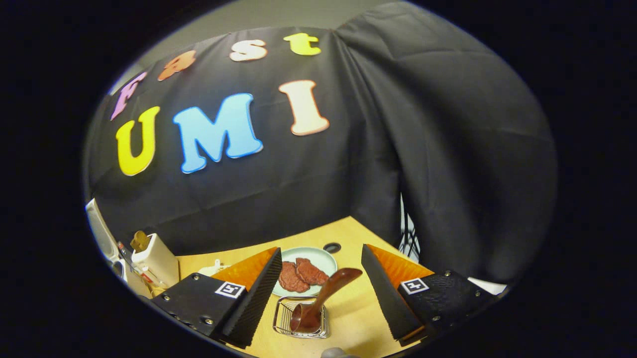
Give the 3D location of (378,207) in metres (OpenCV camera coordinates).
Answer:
(0.262, 0.128, 0.672)

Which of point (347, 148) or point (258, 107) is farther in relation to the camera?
point (347, 148)

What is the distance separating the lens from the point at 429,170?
52.7cm

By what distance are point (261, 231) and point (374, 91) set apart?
86.0cm

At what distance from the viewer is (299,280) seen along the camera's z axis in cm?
30.3

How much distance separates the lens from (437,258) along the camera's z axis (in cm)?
48.3

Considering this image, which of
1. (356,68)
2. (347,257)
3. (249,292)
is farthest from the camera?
(356,68)

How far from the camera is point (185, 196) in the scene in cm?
46.1

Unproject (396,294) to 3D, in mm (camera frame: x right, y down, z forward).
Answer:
(43, 71, 60)

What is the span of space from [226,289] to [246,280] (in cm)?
2.1

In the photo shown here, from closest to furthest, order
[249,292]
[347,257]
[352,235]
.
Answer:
1. [249,292]
2. [347,257]
3. [352,235]

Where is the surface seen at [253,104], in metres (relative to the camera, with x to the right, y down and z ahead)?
(-0.263, -0.353, 0.529)

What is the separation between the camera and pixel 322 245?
1.472 feet

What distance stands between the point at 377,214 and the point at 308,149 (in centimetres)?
43.9

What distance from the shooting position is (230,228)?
0.54m

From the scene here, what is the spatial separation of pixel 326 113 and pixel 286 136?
0.694 ft

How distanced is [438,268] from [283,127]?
0.97 meters

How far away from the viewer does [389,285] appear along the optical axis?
0.232ft

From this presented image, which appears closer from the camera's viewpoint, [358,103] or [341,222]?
[341,222]

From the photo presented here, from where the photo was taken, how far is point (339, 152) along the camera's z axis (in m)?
0.64

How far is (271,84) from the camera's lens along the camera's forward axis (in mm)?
544

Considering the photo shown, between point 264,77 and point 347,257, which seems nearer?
point 347,257

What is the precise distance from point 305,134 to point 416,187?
1.681 ft
